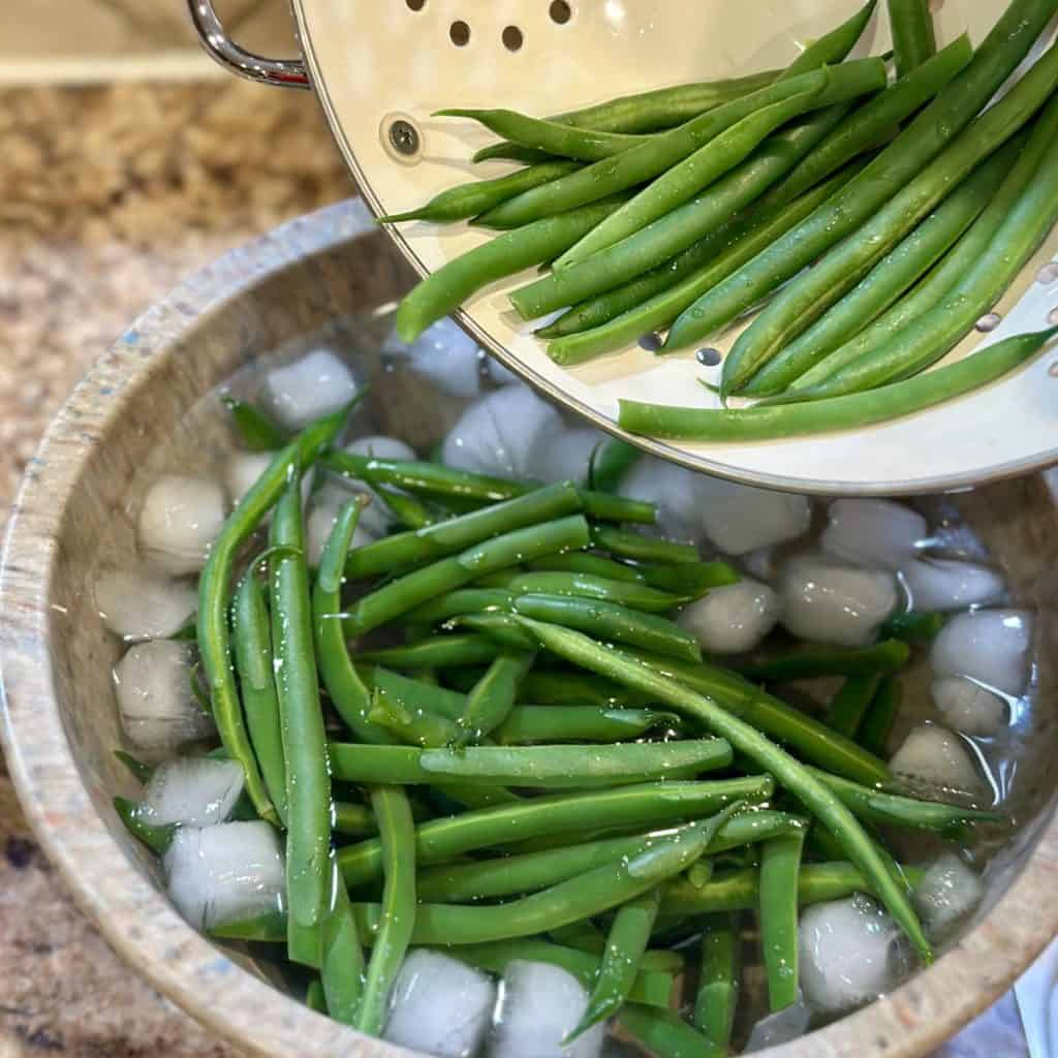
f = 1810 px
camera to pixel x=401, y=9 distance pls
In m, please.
0.44
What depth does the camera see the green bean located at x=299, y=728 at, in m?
0.44
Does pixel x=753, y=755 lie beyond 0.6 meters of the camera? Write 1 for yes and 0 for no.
0
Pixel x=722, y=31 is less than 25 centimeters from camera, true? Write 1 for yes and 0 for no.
0
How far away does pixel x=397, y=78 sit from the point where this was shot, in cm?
44
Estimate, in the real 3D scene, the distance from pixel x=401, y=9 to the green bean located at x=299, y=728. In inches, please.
7
